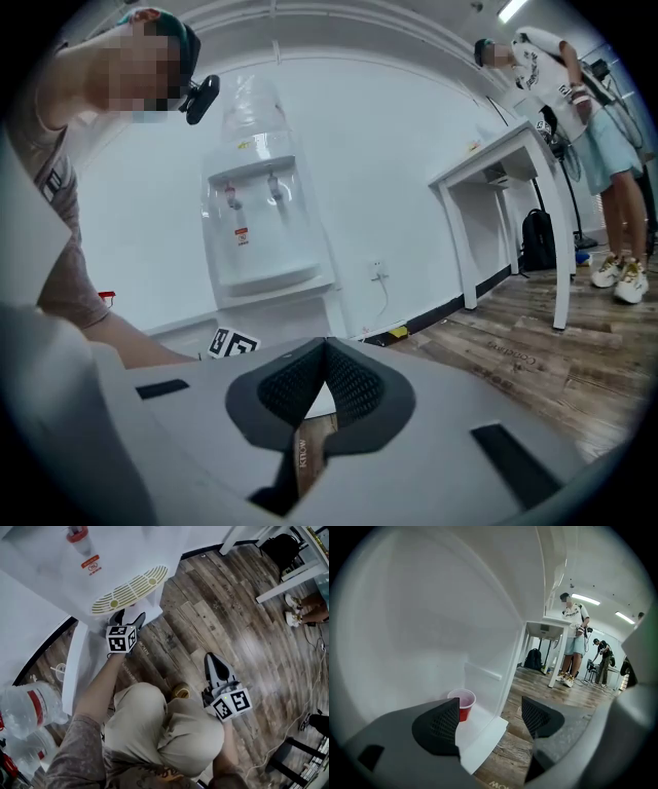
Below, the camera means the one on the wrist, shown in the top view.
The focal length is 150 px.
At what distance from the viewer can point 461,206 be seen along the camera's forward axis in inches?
30.55

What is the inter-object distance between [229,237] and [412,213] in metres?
0.808

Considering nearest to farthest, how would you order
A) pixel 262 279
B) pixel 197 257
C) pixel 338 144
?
pixel 262 279, pixel 197 257, pixel 338 144

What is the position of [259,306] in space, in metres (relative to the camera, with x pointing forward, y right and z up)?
(0.369, -0.179, -0.112)

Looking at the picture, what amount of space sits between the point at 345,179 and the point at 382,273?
0.474 metres

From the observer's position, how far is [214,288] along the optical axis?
12.67 inches

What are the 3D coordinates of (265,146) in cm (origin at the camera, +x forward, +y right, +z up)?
(35.2, -17.9, 31.8)

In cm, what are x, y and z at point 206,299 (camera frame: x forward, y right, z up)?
(56.9, -54.4, -16.6)

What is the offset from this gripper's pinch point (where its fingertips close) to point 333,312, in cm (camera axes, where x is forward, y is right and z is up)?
(29.2, 1.4, -8.2)

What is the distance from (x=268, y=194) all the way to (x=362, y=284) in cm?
50.9

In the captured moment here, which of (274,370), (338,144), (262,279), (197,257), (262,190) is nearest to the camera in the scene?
(274,370)

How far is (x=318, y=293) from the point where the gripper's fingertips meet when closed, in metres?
0.292

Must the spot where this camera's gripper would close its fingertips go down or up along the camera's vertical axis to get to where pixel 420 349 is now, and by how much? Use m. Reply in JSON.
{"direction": "down", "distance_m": 0.327}

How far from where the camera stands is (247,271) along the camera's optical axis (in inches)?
14.30

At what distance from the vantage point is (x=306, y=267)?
1.122ft

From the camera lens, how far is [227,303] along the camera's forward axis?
324 mm

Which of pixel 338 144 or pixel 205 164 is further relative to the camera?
pixel 338 144

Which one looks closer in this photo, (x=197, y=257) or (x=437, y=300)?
(x=197, y=257)

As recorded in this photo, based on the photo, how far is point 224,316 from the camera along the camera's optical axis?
0.333 metres

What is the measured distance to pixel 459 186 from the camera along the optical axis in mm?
723

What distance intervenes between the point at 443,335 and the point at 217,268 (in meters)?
0.908

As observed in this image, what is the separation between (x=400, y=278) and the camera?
27.63 inches

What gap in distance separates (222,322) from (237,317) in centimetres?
4.1

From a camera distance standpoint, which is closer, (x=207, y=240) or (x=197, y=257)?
(x=207, y=240)

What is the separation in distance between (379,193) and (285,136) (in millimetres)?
505

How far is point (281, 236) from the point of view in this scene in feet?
1.248

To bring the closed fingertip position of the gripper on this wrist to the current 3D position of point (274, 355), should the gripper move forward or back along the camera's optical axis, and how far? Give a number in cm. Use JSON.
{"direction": "back", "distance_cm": 3.3}
